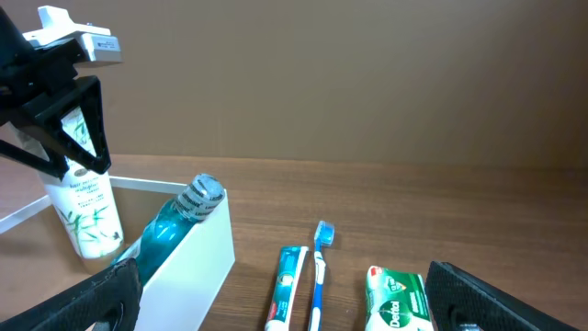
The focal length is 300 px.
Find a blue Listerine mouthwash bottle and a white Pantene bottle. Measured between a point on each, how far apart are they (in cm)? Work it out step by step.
Blue Listerine mouthwash bottle: pixel (186, 210), depth: about 25.1 cm
White Pantene bottle: pixel (80, 194), depth: about 30.6 cm
Gap in the image plane: about 13.0 cm
Depth gap = 30.6 - 25.1 = 5.5 cm
Total distance = sqrt(gap in the image plane^2 + depth gap^2) = sqrt(13.0^2 + 5.5^2) = 14.1 cm
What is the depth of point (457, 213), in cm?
45.2
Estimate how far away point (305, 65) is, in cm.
54.8
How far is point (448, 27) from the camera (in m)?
0.494
